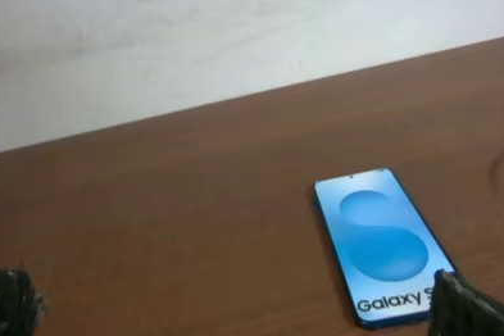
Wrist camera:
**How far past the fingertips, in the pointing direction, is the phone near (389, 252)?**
17.2 cm.

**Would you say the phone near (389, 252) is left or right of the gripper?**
Right.

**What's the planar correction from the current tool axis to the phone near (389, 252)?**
Right by 11.0 cm, down by 13.2 cm.

